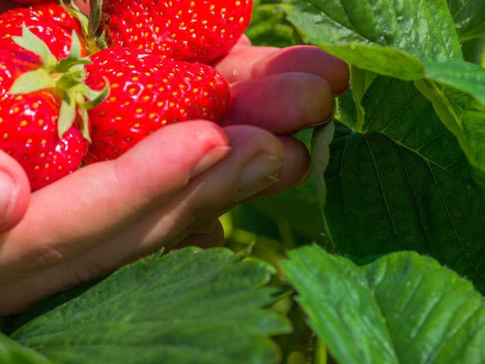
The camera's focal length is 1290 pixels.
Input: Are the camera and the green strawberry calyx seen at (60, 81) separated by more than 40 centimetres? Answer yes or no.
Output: no
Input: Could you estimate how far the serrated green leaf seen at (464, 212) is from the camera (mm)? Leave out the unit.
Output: 327
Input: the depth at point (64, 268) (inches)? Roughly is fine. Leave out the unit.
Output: 12
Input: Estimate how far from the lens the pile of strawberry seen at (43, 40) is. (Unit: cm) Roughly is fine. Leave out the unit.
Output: 35
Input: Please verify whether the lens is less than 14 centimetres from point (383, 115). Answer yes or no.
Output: no
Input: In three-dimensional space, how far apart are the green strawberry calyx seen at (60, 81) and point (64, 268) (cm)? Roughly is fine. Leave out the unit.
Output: 4
